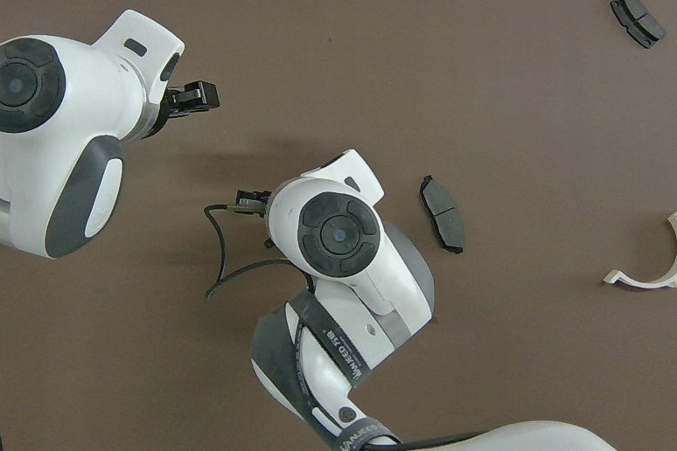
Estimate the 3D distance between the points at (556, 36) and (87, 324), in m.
0.80
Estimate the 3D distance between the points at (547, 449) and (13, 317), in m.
0.73
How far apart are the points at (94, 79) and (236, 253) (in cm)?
44.4
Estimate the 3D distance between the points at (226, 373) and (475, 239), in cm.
39.9
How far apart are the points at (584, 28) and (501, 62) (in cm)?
13.8
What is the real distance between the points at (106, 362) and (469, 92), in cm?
64.7
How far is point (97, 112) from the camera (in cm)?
47.3
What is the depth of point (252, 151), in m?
0.88
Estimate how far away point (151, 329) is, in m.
0.85
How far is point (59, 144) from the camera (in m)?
0.45
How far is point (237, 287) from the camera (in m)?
0.85
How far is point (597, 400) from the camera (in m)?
0.84
